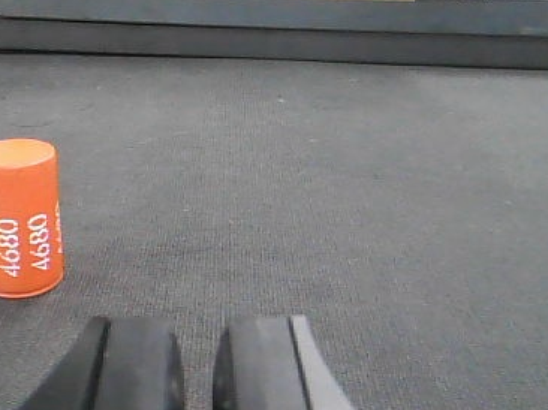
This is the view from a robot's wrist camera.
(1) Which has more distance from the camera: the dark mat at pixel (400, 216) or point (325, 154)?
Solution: Point (325, 154).
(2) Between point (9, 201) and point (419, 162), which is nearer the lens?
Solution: Point (9, 201).
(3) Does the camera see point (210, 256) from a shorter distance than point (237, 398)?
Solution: No.
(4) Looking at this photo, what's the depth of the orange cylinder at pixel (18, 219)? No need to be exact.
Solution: About 39 centimetres.
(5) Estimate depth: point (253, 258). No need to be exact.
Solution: About 47 centimetres.
